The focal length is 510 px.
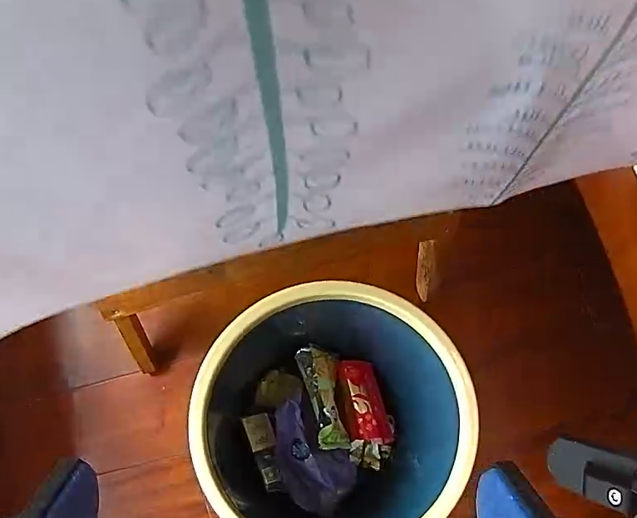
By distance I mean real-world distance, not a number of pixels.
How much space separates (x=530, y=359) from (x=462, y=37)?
63.9cm

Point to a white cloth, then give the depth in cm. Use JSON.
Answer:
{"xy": [16, 54], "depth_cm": 6.7}

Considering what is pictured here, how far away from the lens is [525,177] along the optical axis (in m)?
0.184

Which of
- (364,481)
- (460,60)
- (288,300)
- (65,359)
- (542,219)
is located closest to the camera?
(460,60)

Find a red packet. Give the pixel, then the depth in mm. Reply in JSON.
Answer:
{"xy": [364, 399], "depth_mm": 517}

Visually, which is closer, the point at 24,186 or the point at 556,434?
the point at 24,186

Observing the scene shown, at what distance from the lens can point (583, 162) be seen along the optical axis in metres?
0.184

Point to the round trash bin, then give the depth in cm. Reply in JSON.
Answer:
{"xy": [465, 420], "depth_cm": 39.1}

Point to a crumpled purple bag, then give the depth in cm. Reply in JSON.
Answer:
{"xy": [314, 463], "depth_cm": 48.5}

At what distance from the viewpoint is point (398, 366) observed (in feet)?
1.599

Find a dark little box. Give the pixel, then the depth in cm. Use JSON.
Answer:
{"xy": [261, 436], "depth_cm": 49.1}

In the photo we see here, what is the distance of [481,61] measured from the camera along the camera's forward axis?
0.107 meters

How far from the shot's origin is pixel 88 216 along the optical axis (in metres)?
0.119

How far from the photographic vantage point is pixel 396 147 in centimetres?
13.7

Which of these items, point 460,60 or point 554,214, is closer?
point 460,60

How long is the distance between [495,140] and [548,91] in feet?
0.085

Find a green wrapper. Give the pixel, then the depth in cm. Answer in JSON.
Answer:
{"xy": [323, 397], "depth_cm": 50.9}

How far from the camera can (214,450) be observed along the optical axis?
0.397 m

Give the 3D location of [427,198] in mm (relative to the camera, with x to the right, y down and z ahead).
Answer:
(38, -22, 178)

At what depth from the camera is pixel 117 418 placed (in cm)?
59.2

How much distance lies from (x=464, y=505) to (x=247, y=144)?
60.7 centimetres

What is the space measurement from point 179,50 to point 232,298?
59.4 centimetres

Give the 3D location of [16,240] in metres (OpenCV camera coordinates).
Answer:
(-0.077, -0.007, 0.115)
